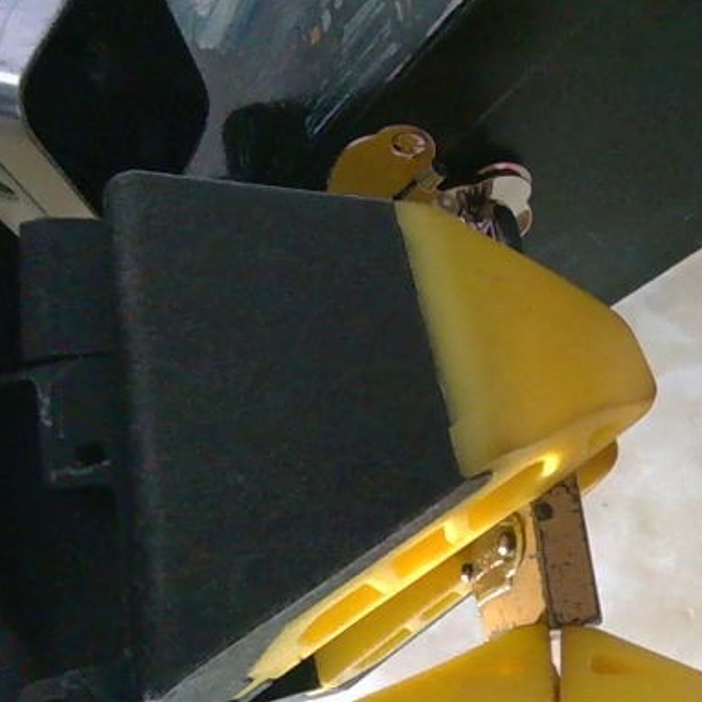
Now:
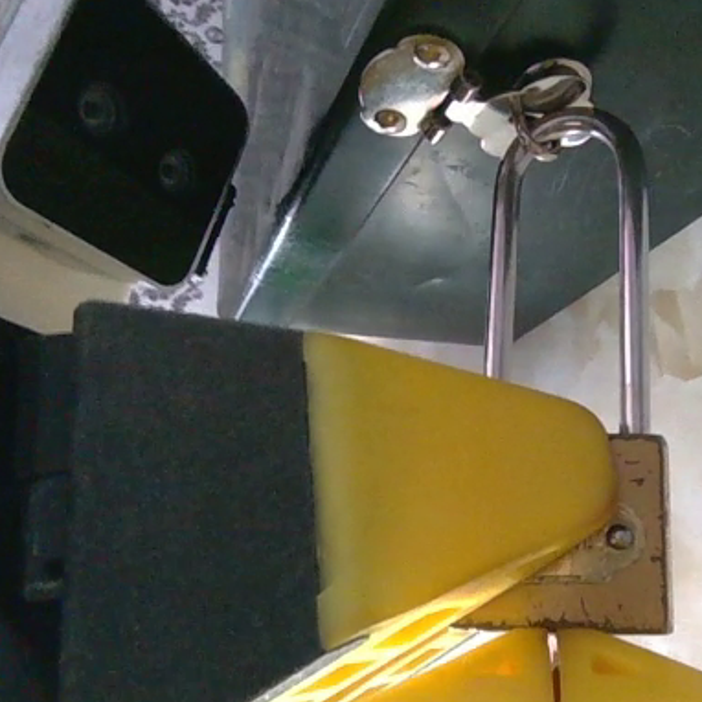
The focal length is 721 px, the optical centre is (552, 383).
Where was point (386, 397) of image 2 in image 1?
moved
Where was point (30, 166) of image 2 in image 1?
moved
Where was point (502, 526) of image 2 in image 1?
moved
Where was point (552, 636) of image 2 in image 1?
on the gripper
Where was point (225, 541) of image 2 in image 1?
moved
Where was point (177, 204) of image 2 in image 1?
moved
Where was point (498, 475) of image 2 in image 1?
moved
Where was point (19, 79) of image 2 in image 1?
moved
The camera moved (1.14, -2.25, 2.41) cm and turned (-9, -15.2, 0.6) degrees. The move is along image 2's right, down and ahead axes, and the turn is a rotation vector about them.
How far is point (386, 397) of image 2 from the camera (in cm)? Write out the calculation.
Same point in image 1: it moved, so can't triangulate
Estimated depth: about 8.0 cm
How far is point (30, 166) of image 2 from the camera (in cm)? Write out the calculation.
Same point in image 1: it moved, so can't triangulate
Estimated depth: about 10.5 cm
